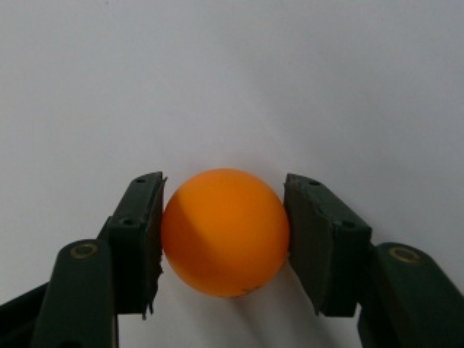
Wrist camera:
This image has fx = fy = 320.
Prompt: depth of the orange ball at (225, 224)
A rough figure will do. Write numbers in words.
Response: Seventy-seven millimetres.

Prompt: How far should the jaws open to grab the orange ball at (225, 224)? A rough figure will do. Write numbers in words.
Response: Thirty-three millimetres.

